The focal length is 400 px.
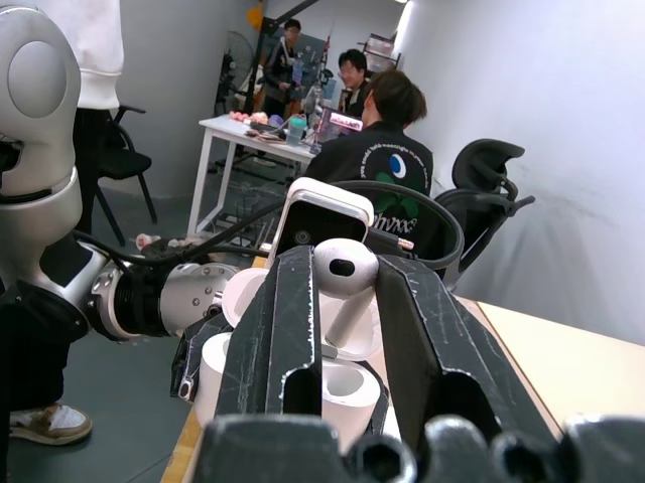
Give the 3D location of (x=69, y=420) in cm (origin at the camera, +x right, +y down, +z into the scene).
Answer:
(-70.4, 51.2, 112.2)

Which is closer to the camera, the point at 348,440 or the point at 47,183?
the point at 348,440

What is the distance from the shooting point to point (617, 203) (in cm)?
91.9

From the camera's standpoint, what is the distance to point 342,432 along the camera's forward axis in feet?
0.37

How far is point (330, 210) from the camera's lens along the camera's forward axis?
183mm

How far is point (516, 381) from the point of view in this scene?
0.201 feet

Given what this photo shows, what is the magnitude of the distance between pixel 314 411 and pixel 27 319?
0.959 feet

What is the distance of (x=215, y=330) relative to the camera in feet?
0.44

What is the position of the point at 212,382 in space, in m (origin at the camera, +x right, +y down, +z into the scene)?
(-0.028, 0.039, 0.107)

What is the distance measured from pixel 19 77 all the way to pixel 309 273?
0.642 feet

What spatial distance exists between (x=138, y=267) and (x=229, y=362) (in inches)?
10.03

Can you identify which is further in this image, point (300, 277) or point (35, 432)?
point (35, 432)

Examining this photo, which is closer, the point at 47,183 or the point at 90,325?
the point at 47,183

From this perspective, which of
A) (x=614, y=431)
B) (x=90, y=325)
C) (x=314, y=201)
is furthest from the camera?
(x=90, y=325)

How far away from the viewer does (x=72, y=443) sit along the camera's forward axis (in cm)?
108.8

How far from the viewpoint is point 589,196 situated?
1.01 metres

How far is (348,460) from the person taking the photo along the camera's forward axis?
0.05 m

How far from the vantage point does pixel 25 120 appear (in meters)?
0.20

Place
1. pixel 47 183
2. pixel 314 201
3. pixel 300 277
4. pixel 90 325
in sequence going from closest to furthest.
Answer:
pixel 300 277, pixel 314 201, pixel 47 183, pixel 90 325

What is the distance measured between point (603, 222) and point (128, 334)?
3.449 feet

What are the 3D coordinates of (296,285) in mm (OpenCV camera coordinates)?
(-4, 9, 76)

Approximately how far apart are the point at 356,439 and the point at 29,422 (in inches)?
52.55

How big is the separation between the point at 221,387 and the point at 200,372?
60 millimetres
